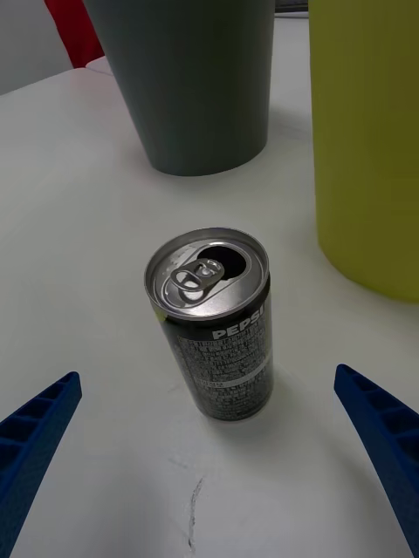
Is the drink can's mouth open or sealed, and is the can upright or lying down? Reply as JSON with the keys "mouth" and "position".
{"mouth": "open", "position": "upright"}
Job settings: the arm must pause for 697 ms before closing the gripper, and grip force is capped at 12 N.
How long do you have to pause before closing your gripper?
I have to pause for 697 ms before closing the gripper.
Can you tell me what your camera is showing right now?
A small dark Pepsi can stands on a white surface between two blue gripper fingers, with the lower parts of a dark grey-green container and a yellow-green container behind it.
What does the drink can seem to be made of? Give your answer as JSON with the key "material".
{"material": "metal"}
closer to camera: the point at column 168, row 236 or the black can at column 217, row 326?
The black can at column 217, row 326.
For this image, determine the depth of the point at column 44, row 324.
26.9 centimetres.
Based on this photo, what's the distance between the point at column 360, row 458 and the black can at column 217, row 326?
11.6 centimetres.
